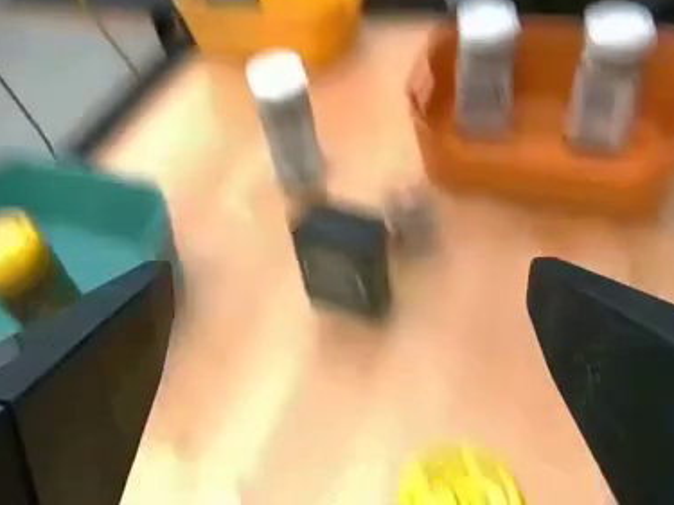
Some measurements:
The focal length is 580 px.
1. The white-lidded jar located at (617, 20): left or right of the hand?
Right.
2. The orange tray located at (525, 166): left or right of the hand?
Right.
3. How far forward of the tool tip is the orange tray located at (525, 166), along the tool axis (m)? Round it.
I'd say 0.30 m.
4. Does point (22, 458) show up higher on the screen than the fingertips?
No.
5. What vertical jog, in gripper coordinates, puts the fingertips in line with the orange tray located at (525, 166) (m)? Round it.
Go 0.07 m down.
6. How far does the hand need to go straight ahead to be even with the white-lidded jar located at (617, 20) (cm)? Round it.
Around 35 cm forward.
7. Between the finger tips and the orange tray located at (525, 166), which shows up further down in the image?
In the image, the finger tips appear further down.
